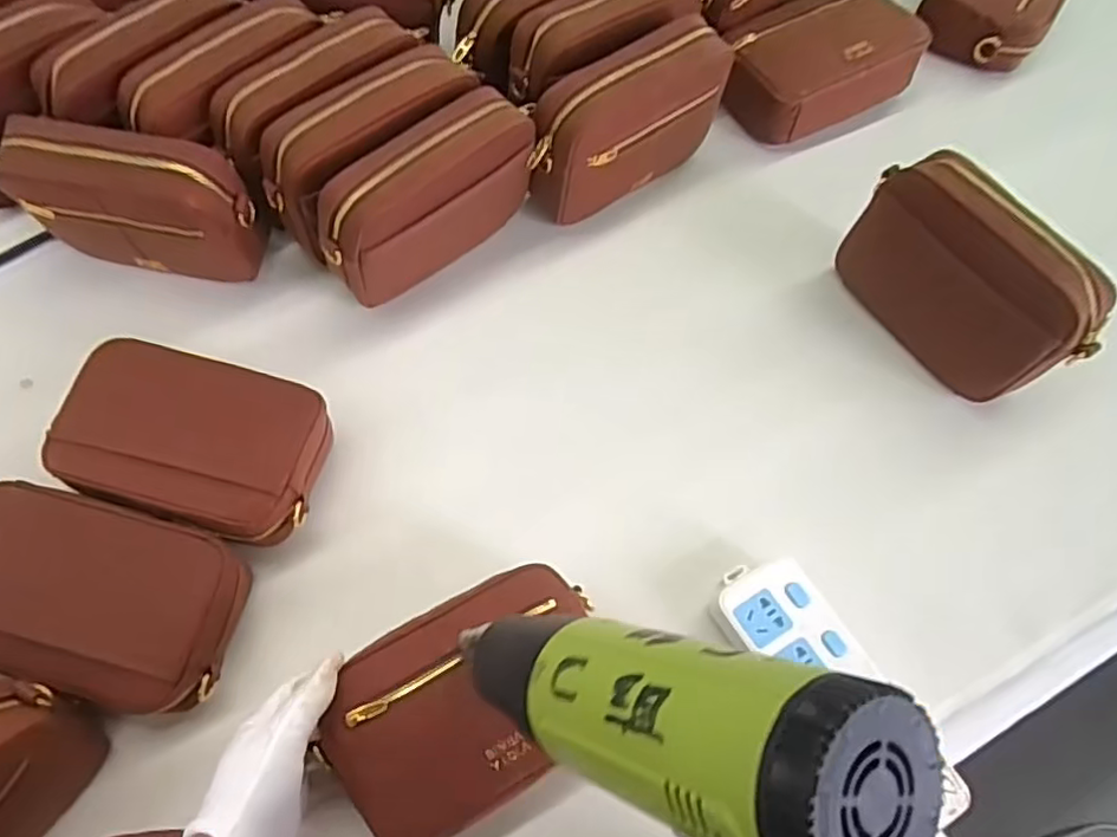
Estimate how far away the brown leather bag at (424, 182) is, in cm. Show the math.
Opposite edges: (324, 263), (534, 129)
Physical size ≈ 21.2 cm
Apparent size = √((534 − 324)² + (263 − 129)²) = 249 px
Focal length ≈ 710 px
Distance from the camera = focal length × physical size ÷ apparent size = 710 × 21.2 ÷ 249 = 60.4 cm
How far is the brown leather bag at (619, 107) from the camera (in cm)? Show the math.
Opposite edges: (532, 174), (733, 61)
Physical size ≈ 20.8 cm
Apparent size = √((733 − 532)² + (174 − 61)²) = 231 px
Distance from the camera = focal length × physical size ÷ apparent size = 710 × 20.8 ÷ 231 = 63.9 cm
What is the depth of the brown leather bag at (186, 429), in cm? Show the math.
Opposite edges: (62, 401), (317, 481)
Physical size ≈ 20.9 cm
Apparent size = √((317 − 62)² + (481 − 401)²) = 267 px
Distance from the camera = focal length × physical size ÷ apparent size = 710 × 20.9 ÷ 267 = 55.6 cm
